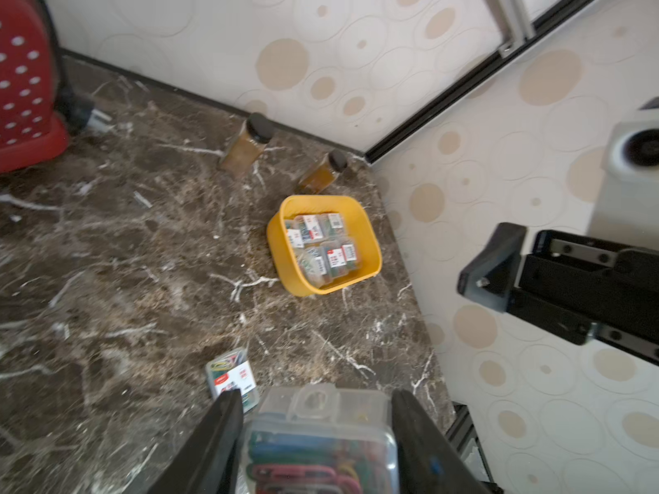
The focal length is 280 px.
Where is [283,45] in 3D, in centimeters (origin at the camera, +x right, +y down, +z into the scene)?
(-8.3, -33.8, 49.0)

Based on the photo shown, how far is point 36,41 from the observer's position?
19.5 centimetres

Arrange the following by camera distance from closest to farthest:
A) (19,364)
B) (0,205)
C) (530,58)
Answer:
(19,364) < (0,205) < (530,58)

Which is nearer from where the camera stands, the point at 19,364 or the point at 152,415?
the point at 19,364

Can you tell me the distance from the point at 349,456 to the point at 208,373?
0.966 feet

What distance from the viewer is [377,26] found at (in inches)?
20.45

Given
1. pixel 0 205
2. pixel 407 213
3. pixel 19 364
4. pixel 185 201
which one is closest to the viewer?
pixel 19 364

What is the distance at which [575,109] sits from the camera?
1.986 ft

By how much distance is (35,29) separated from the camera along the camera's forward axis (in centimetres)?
19.1

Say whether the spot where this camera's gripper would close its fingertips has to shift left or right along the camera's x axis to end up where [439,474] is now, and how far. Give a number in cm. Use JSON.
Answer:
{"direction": "right", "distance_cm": 2.9}

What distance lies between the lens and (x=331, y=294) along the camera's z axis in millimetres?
544

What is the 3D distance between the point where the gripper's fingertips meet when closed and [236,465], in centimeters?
3.0

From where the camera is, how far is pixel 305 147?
0.653 metres

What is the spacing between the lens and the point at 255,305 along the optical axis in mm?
418

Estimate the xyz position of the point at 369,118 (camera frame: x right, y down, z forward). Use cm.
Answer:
(10.4, -32.6, 75.5)

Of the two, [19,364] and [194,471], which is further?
[19,364]

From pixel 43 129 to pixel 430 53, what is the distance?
2.237ft

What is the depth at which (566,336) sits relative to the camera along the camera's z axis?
0.673 feet

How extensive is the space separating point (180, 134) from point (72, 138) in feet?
0.453

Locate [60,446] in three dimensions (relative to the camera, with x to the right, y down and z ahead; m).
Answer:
(-0.241, 0.167, 0.233)

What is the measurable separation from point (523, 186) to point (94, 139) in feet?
2.682

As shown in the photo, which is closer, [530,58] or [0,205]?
[0,205]

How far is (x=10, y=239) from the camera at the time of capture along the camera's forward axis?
0.828ft

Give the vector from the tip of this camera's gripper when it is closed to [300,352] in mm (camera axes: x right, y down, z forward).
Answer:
(-44, 110, 351)

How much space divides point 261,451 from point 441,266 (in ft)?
2.583

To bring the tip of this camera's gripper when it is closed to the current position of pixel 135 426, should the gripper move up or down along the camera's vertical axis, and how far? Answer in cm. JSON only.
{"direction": "down", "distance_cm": 12.2}
